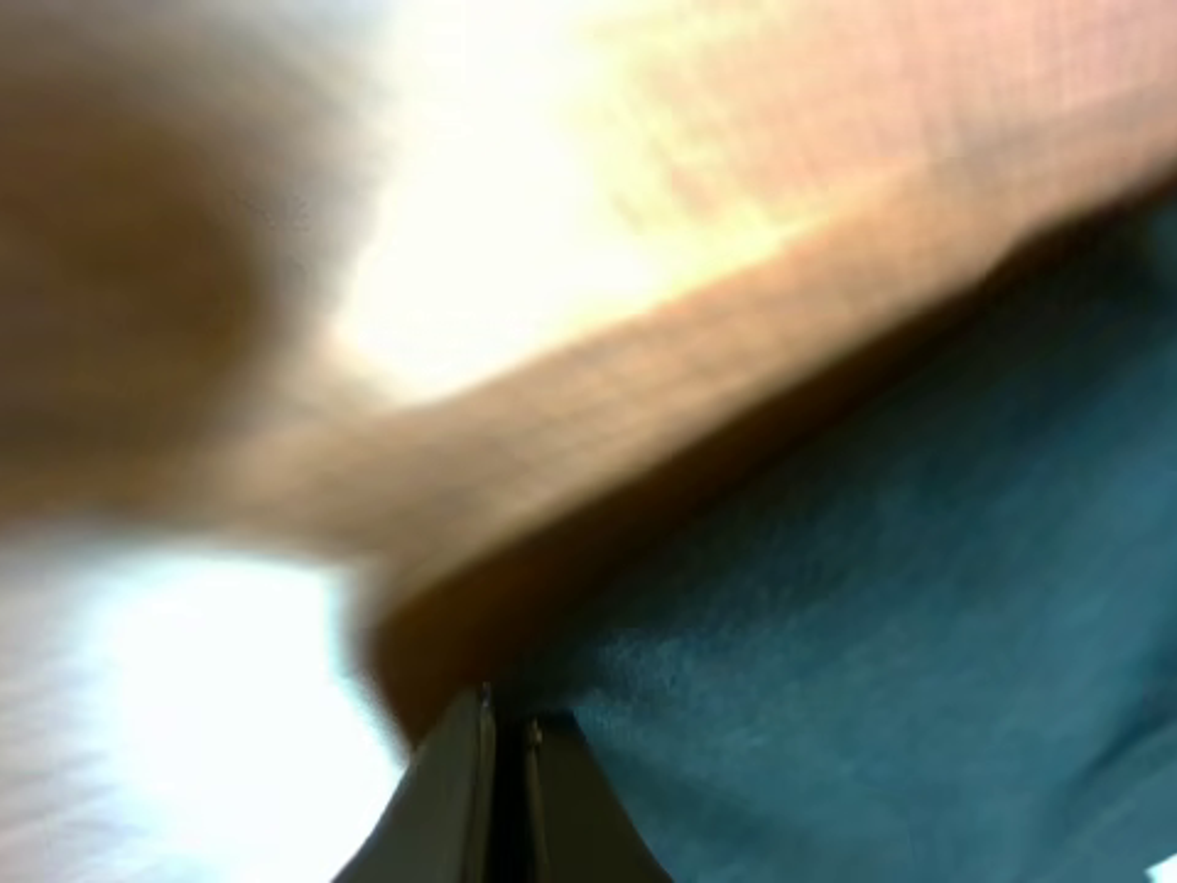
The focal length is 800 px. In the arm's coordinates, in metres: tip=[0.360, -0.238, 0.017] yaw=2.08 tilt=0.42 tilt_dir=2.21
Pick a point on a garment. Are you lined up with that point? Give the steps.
Garment: at (937, 675)
Where the gripper would land: (441, 609)
Error right in the image ≈ 0.100 m
Error up in the image ≈ -0.036 m
Image right, in the arm's axes = (cos(yaw), sin(yaw)) = (cos(2.08), sin(2.08)) = (-0.487, 0.873)
Image up, in the arm's axes = (-sin(yaw), cos(yaw)) = (-0.873, -0.487)
Move = error right · image right + error up · image up = 0.100 · (-0.487, 0.873) + (-0.036) · (-0.873, -0.487) = (-0.017, 0.105) m
Goal = tip + move = (0.360, -0.238) + (-0.017, 0.105) = (0.343, -0.133) m
Length of the move = √((-0.017)² + 0.105²) = 0.106 m
Lined up (within 0.02 m)? 0.106 ≥ 0.02, so no
